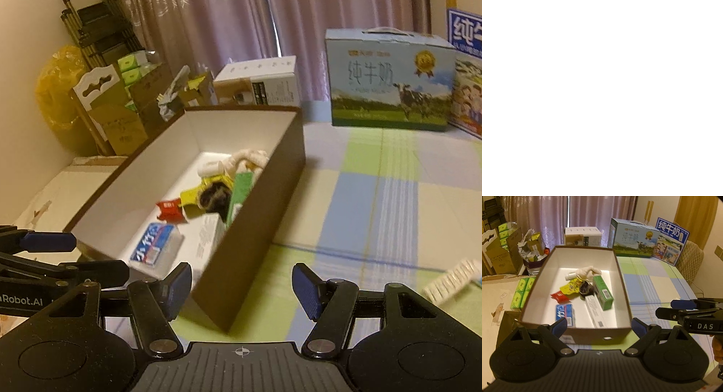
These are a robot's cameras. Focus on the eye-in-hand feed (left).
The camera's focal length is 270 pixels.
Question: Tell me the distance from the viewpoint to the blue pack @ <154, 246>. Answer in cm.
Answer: 37.2 cm

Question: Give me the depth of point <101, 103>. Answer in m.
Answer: 1.085 m

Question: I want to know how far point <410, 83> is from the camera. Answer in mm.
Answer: 397 mm

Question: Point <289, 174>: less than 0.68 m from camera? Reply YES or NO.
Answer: YES

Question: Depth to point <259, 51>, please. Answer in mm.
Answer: 1322 mm

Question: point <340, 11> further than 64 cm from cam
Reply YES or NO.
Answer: YES

